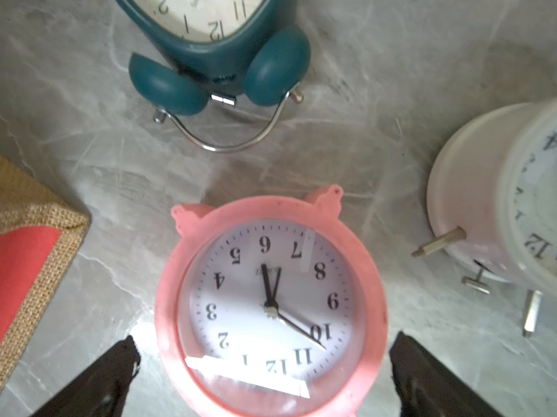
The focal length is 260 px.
The separation between the fingertips and the teal clock at [221, 41] measures 11.2 cm.
In the left-right direction, the pink alarm clock at [270, 309] is displaced from the claw by 0.5 cm to the right.
The along-axis distance from the fingertips to the white clock at [526, 194] works out to 3.9 cm.
Looking through the wrist camera, the vertical separation between the gripper's forward line and the white clock at [526, 194] is 4.4 cm up.
The horizontal offset in the image from the tool tip to the white clock at [526, 194] is 11.5 cm to the right.
